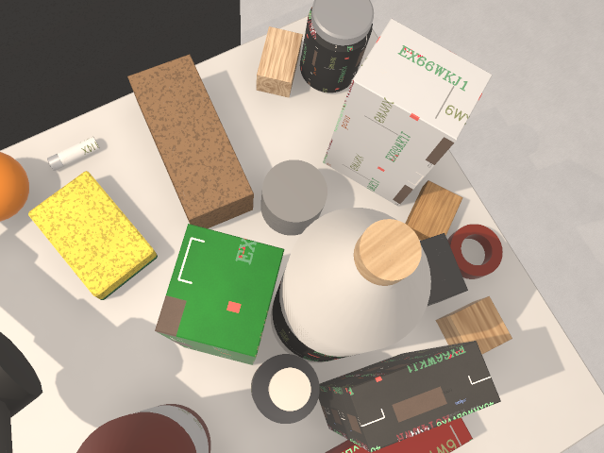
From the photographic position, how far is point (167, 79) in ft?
1.871

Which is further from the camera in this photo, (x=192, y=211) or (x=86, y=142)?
(x=86, y=142)

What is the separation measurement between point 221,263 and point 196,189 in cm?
17.4

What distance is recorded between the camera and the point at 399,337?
34.8 centimetres

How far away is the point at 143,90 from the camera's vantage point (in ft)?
1.855

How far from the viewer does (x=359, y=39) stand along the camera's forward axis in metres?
0.551

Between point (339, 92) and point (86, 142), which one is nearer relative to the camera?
point (86, 142)

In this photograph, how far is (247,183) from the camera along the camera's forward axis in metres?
0.552

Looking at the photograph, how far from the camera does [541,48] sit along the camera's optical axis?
1548 mm

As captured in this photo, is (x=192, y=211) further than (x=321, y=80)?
No

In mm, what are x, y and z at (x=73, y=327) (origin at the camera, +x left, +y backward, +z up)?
(217, -558, -95)

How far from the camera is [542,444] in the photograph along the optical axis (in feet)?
1.878

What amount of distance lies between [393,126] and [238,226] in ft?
0.650

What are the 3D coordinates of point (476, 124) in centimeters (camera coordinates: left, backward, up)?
(-43.1, -147.6, 25.4)

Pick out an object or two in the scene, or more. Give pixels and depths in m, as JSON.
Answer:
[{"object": "box", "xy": [192, 142], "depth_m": 0.557}, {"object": "block", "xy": [475, 326], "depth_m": 0.551}, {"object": "cylinder", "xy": [293, 196], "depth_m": 0.556}]

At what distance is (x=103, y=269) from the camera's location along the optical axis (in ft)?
1.788

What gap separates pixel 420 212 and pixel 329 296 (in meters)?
0.296

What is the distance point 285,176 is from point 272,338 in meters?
0.157
